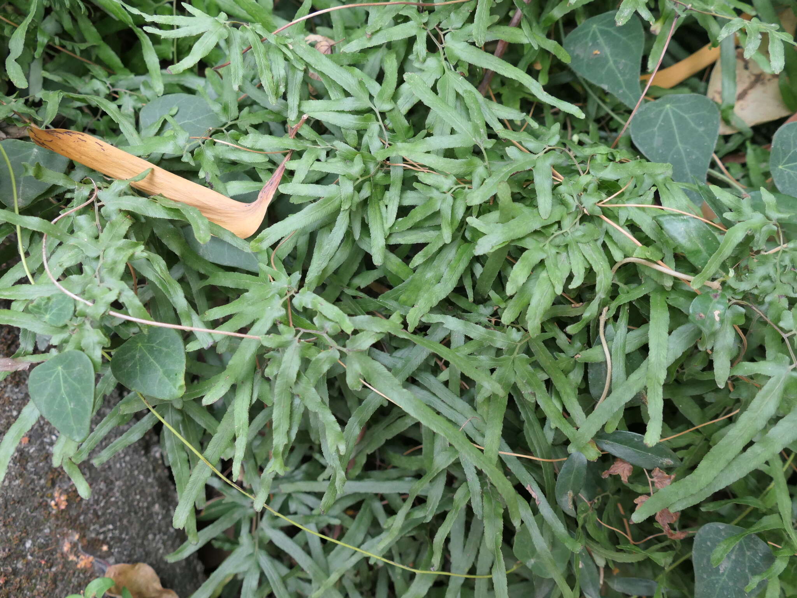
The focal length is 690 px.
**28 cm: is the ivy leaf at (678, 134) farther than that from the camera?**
Yes

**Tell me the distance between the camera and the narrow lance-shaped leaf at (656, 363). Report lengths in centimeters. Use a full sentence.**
The camera is separated from the narrow lance-shaped leaf at (656, 363) by 32.9 cm.

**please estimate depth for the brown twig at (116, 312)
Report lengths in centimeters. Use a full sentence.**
The camera depth at the brown twig at (116, 312) is 31.7 cm.

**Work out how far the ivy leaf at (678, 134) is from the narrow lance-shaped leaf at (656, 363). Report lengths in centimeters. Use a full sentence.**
A straight line from the ivy leaf at (678, 134) to the narrow lance-shaped leaf at (656, 363) would be 13.5 cm long.

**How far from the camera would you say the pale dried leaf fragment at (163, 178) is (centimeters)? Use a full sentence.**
The camera is separated from the pale dried leaf fragment at (163, 178) by 35.4 cm.

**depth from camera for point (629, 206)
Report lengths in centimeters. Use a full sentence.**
The camera sees point (629, 206) at a depth of 33.8 cm.

